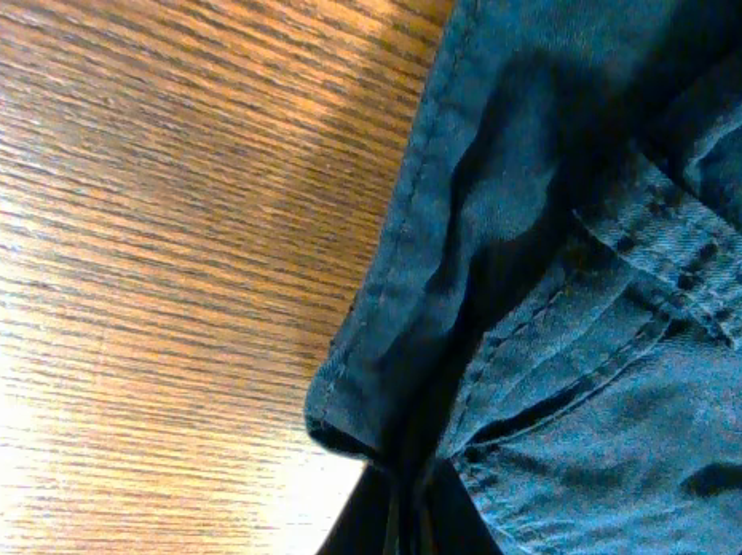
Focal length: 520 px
Gripper-frame vertical error to the cloth at column 616, row 388?
Answer: 0.5in up
Is the cloth at column 616, row 388 on the gripper's right or left side?
Answer: right
What's the along-axis gap between the gripper tips and the cloth at column 616, row 388?
Answer: 0.3in
